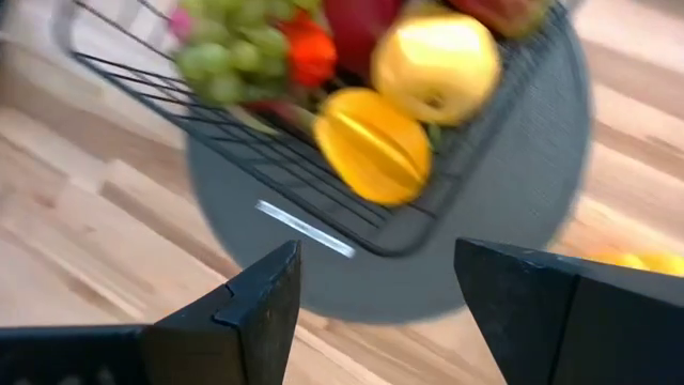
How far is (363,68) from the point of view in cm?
27.0

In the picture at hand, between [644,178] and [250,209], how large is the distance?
345 millimetres

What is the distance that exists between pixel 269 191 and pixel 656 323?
1.033 ft

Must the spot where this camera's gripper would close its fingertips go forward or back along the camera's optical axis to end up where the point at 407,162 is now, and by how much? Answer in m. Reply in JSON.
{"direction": "forward", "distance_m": 0.146}

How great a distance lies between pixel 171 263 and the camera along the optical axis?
0.350 metres

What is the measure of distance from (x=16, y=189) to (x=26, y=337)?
1.619ft

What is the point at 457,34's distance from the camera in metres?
0.203

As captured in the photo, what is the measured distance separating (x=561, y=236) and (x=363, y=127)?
0.635 ft

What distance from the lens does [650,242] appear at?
0.911 ft

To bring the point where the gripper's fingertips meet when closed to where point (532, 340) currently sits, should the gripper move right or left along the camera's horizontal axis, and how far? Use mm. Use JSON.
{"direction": "right", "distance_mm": 26}

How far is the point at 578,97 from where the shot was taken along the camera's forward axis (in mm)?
291

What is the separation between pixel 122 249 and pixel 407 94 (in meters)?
0.332

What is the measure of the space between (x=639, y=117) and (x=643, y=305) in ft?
1.064

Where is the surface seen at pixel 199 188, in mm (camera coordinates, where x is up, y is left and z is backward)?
(4, 151, -349)

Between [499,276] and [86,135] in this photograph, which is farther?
[86,135]

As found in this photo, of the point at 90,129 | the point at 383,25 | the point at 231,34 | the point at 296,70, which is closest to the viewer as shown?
the point at 231,34

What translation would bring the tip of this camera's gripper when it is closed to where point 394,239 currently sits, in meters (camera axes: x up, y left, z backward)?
(-0.023, -0.032, -0.204)

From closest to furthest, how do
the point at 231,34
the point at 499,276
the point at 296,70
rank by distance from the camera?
the point at 499,276
the point at 231,34
the point at 296,70

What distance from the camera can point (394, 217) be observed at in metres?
0.314

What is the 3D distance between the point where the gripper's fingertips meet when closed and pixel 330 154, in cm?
14.9

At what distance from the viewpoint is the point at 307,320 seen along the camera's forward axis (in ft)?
1.059

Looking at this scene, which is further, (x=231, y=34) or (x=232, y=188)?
(x=232, y=188)

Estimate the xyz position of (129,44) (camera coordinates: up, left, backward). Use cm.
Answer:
(16.3, 24.0, -37.5)

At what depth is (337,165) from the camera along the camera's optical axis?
25.1 centimetres

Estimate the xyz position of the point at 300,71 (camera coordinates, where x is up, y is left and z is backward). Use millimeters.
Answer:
(81, 32, -229)

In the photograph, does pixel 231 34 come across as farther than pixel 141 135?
No

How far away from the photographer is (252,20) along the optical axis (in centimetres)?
20.5
